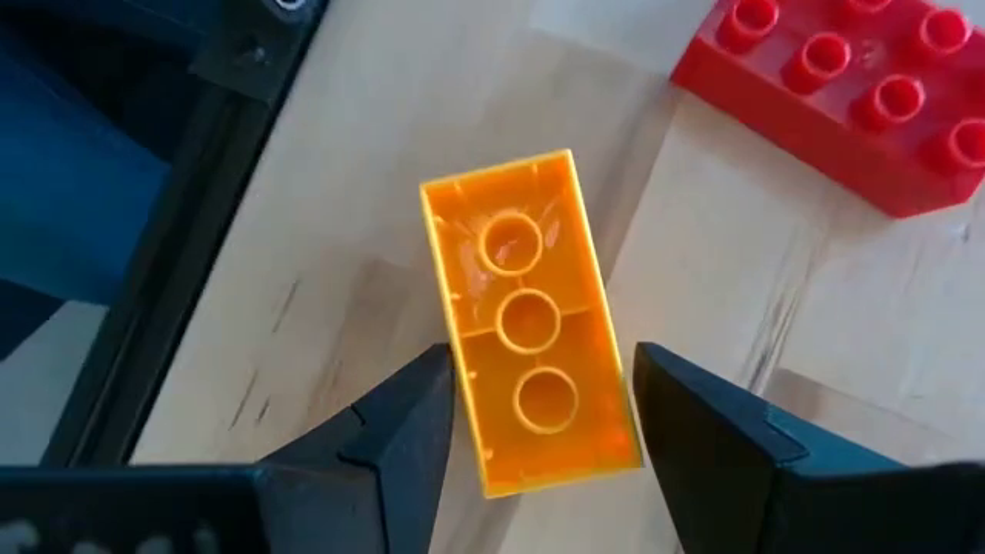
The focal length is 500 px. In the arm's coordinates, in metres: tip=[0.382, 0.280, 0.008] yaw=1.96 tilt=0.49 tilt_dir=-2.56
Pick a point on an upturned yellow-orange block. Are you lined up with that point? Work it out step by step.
Upturned yellow-orange block: at (528, 322)
Going straight down, the gripper lands at: (549, 362)
Gap right in the image ≈ -0.004 m
Gap up in the image ≈ 0.008 m
Image right, in the arm's axes = (cos(yaw), sin(yaw)) = (cos(1.96), sin(1.96)) = (-0.379, 0.925)
Image up, in the arm's axes = (-sin(yaw), cos(yaw)) = (-0.925, -0.379)
Move = gap right × image right + gap up × image up = -0.004 × (-0.379, 0.925) + 0.008 × (-0.925, -0.379) = (-0.006, -0.007) m
Target = tip + move = (0.382, 0.280) + (-0.006, -0.007) = (0.376, 0.273) m
Length of the move = √((-0.006)² + (-0.007)²) = 0.009 m
Lined up (within 0.02 m)? 0.009 < 0.02, so yes
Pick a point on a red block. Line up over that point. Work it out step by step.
Red block: at (858, 85)
Going straight down, the gripper lands at: (549, 362)
Gap right in the image ≈ 0.063 m
Gap up in the image ≈ 0.055 m
Image right, in the arm's axes = (cos(yaw), sin(yaw)) = (cos(1.96), sin(1.96)) = (-0.379, 0.925)
Image up, in the arm's axes = (-sin(yaw), cos(yaw)) = (-0.925, -0.379)
Move = gap right × image right + gap up × image up = 0.063 × (-0.379, 0.925) + 0.055 × (-0.925, -0.379) = (-0.075, 0.037) m
Target = tip + move = (0.382, 0.280) + (-0.075, 0.037) = (0.307, 0.317) m
Length of the move = √((-0.075)² + 0.037²) = 0.084 m
Lined up already (within 0.02 m)? 0.084 ≥ 0.02, so no
